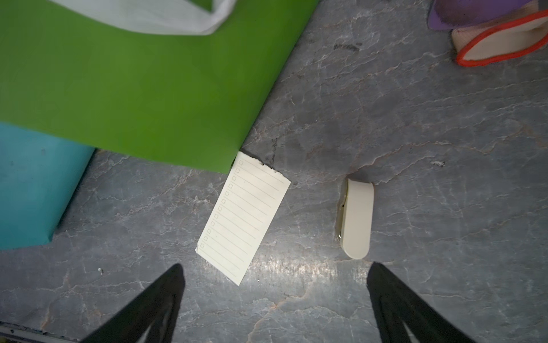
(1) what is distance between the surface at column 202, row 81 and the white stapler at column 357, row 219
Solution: 6.5 inches
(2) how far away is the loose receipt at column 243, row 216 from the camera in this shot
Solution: 9.1 inches
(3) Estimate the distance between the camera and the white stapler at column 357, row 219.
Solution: 6.7 inches
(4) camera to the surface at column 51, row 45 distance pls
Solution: 2.9 inches
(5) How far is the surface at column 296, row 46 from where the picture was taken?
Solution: 8.7 inches
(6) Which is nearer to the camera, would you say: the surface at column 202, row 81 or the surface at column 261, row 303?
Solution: the surface at column 202, row 81
